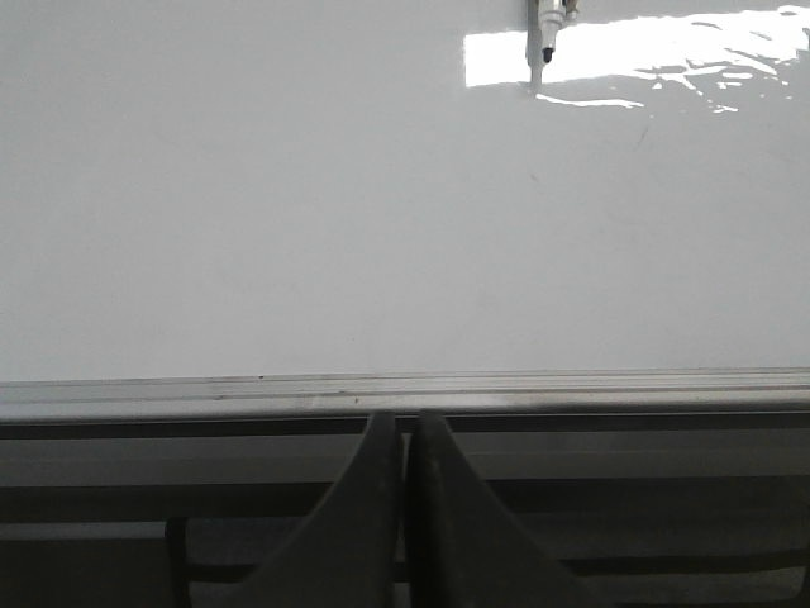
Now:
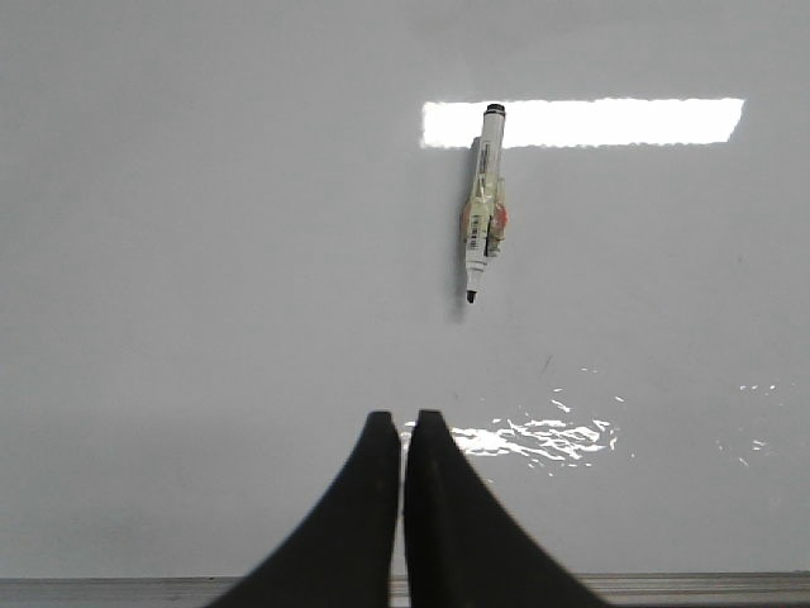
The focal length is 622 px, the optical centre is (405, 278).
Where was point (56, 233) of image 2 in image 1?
[70, 21]
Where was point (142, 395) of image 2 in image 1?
[173, 186]
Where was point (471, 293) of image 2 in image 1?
[547, 51]
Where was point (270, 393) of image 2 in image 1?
[316, 180]
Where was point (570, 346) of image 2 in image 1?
[670, 115]
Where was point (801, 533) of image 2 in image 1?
out of view
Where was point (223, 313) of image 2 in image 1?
[258, 97]
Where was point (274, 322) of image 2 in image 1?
[316, 104]
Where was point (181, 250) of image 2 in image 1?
[207, 31]
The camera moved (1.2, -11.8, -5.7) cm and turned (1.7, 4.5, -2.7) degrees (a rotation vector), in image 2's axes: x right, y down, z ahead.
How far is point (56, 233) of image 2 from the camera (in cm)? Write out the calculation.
Same point in image 1: (70, 21)
Lens distortion: small
Without the rotation = (70, 21) rotated by (-1.7, -4.5, 2.7) degrees = (22, 14)
Parallax in y = 14 - 233 = -219 px
Pixels from centre = 14 - 278 = -264 px
Depth = (focal length · move down - pixels from centre · move ahead) / parallax = (622 · (-11.8) - (-264) · (-5.7)) / (-219) = (-7339.6 - 1504.8) / (-219) = -8844.4 / (-219) = 40.4 cm
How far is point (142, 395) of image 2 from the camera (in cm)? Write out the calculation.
Same point in image 1: (173, 186)
Lens distortion: small
Without the rotation = (173, 186) rotated by (-1.7, -4.5, 2.7) degrees = (121, 190)
Parallax in y = 190 - 395 = -205 px
Pixels from centre = 190 - 278 = -88 px
Depth = (focal length · move down - pixels from centre · move ahead) / parallax = (622 · (-11.8) - (-88) · (-5.7)) / (-205) = (-7339.6 - 501.6) / (-205) = -7841.2 / (-205) = 38.2 cm
